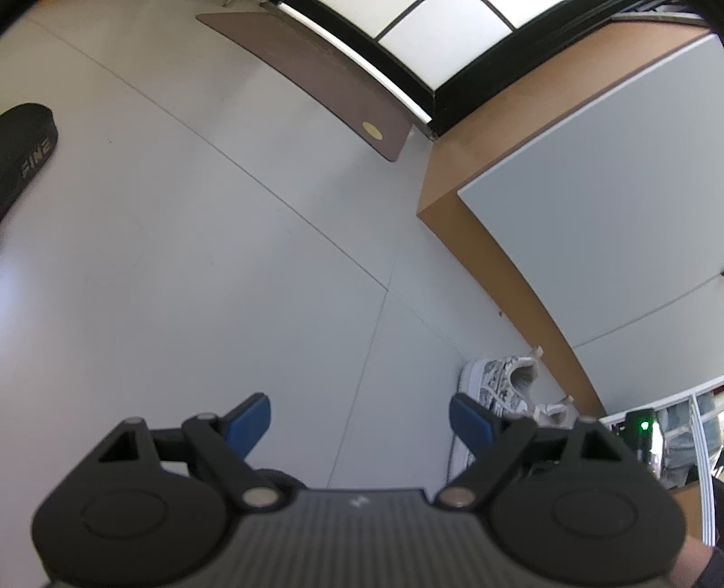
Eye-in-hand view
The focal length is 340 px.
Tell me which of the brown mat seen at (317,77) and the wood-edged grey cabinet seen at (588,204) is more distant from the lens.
the brown mat
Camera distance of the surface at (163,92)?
27.4 cm
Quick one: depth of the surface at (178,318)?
21.4 cm
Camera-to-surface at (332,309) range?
32.1 cm
